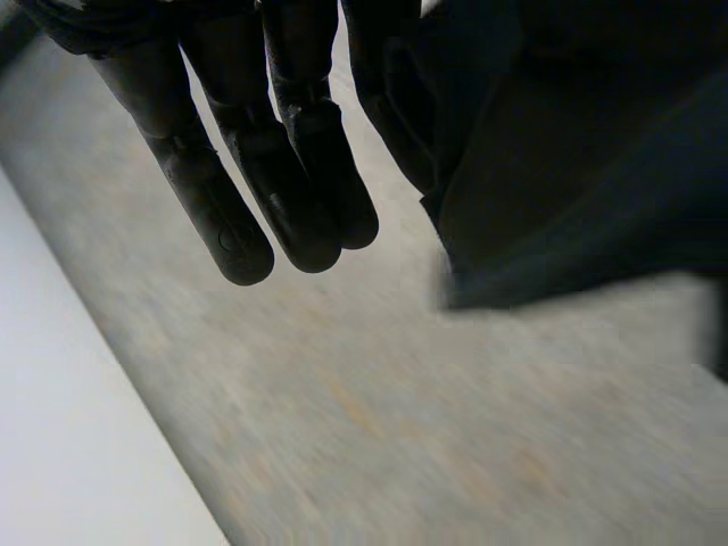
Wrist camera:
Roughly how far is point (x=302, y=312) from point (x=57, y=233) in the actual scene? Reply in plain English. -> Point (x=302, y=312) and point (x=57, y=233) are 486 millimetres apart.
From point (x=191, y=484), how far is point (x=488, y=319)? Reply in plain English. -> A straight line from point (x=191, y=484) to point (x=488, y=319) would be 450 millimetres long.
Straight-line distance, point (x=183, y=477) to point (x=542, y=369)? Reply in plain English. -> Measured in 3D, the distance from point (x=183, y=477) to point (x=542, y=369) is 483 millimetres.
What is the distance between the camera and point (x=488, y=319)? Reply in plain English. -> From the viewpoint of this photo, point (x=488, y=319) is 499 millimetres away.
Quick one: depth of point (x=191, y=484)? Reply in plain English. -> Point (x=191, y=484) appears at a camera distance of 598 millimetres.
